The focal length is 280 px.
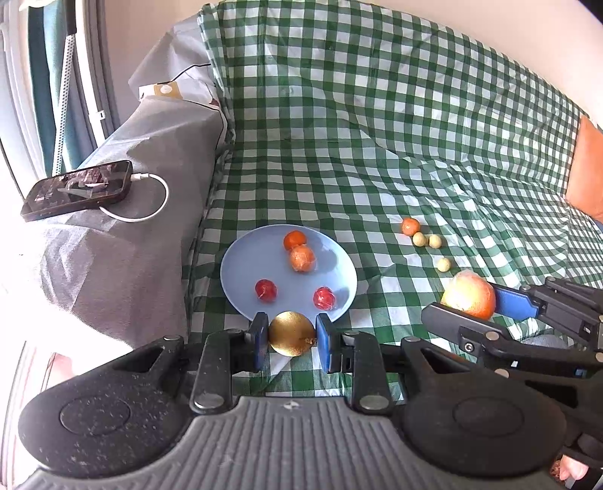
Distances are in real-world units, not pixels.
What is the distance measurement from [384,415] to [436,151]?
0.84 m

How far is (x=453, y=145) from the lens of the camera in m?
0.70

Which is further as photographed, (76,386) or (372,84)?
(372,84)

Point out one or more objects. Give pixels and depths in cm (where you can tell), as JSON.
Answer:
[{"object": "phone", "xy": [77, 189], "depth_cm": 25.4}, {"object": "blue plate", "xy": [241, 271], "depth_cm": 39.7}, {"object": "grey-covered armrest", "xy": [124, 241], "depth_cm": 25.4}, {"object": "orange cushion", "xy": [586, 181]}, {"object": "small orange fruit", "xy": [410, 225], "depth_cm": 50.0}, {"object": "small golden round fruit", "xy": [291, 333], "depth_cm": 13.6}]

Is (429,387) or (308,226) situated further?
(308,226)

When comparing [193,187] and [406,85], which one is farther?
[406,85]

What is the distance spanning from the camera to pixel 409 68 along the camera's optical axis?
0.59m

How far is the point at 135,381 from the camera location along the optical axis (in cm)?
6.2

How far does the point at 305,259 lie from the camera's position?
403 millimetres

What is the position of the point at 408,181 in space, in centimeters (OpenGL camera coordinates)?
(28.6, 17.4, -64.3)

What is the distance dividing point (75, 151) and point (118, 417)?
90.7cm

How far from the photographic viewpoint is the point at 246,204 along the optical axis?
525 mm

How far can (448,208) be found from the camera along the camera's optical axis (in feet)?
1.91

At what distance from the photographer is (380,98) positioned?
25.43 inches

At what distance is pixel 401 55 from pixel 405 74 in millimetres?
56

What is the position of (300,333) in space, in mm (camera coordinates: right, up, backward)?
(3, -41, -136)

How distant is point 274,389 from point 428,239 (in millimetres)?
402

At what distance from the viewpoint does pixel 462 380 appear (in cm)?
6.1
